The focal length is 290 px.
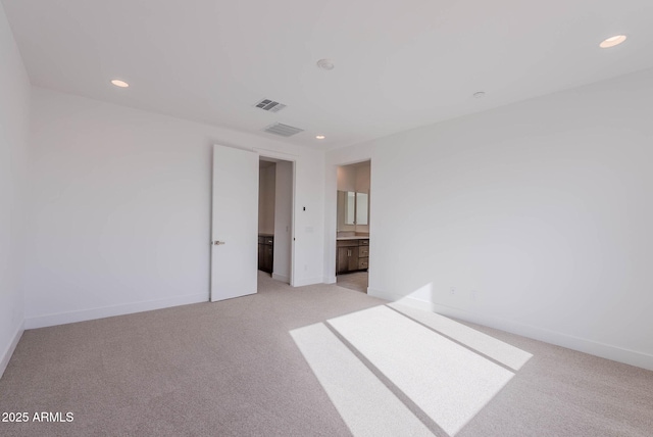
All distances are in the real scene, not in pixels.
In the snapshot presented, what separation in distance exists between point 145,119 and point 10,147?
5.42 feet

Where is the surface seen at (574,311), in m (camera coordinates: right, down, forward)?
(2.51, 0.94, 2.89)

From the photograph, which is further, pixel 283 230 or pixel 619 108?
pixel 283 230

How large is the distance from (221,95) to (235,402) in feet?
9.96

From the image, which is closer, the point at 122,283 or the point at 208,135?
the point at 122,283

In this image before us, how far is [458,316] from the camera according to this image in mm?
3740

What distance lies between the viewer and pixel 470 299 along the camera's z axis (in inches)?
144

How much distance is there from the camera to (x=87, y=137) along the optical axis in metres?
3.43

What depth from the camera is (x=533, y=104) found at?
3.18m

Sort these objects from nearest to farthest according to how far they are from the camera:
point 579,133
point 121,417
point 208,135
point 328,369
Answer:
point 121,417
point 328,369
point 579,133
point 208,135

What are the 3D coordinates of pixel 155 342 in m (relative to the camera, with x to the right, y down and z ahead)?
(-1.71, 1.24, 2.87)

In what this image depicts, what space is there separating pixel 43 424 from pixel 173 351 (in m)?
1.01

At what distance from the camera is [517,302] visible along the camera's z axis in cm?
327

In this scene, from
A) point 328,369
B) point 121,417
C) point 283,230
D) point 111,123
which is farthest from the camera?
point 283,230

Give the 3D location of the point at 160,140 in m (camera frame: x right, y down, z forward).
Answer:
(-2.28, -1.07, 3.94)

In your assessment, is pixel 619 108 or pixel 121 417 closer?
pixel 121 417

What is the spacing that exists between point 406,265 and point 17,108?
15.4 feet

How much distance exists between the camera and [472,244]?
144 inches

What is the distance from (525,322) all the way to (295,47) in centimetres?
367

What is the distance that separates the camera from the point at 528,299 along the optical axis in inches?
126

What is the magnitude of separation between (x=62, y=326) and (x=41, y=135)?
2147mm

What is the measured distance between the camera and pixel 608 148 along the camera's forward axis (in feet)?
8.99

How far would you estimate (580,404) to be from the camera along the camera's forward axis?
2.00m
